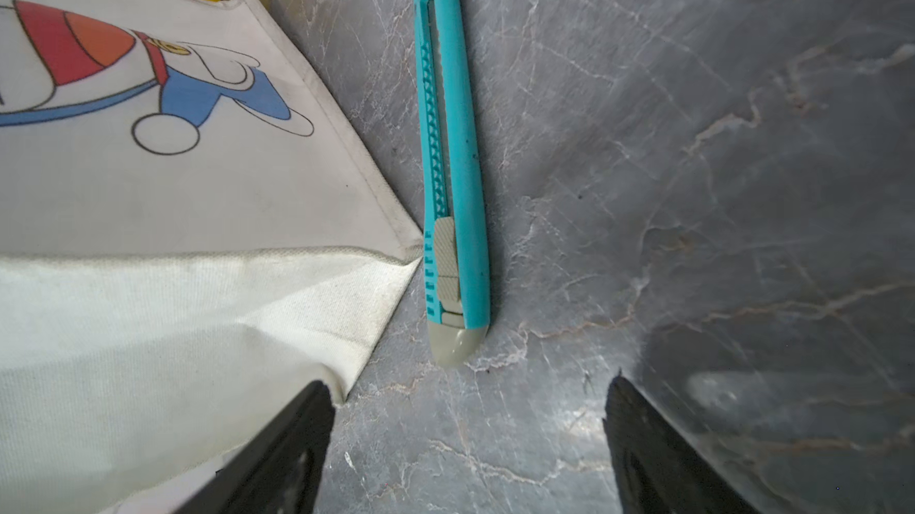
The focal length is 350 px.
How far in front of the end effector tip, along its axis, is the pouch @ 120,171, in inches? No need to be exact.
2 in.
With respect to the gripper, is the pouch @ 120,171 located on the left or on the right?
Left.
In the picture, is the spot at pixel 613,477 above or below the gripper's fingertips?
Below.
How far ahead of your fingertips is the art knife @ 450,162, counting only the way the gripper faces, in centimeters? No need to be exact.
7 cm.
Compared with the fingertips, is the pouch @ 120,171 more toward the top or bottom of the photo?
Top.
